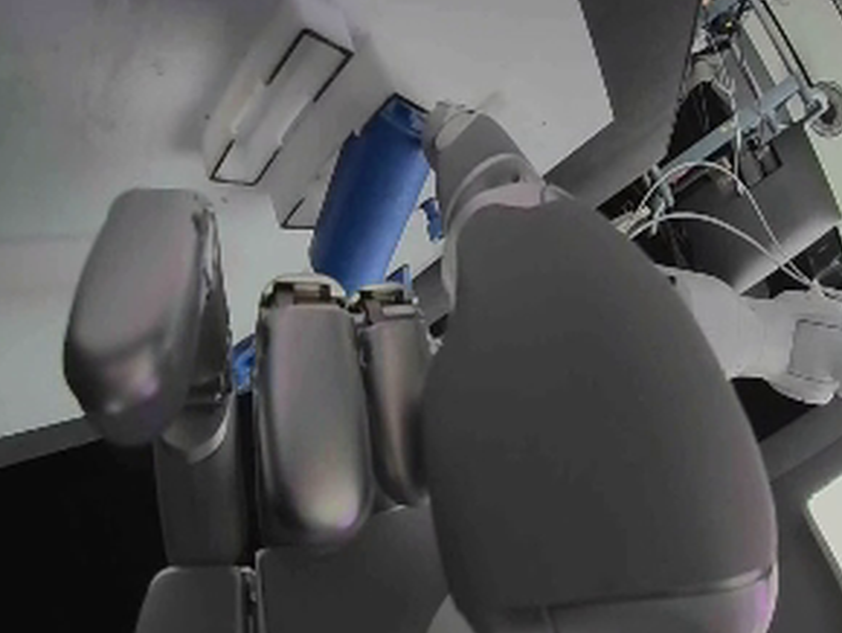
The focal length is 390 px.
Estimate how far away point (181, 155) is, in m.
0.112
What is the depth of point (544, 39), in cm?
16.9
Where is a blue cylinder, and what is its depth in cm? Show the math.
Position in the image: (373, 193)
Edges: (332, 176), (412, 211)
Span in the image = √((412 - 332)² + (211 - 176)²) = 87 px
Actual span ≈ 3.0 cm
Depth = focal length · actual span / span in the image = 390 · 3.0 / 87 = 13.4 cm
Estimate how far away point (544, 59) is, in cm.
18.3
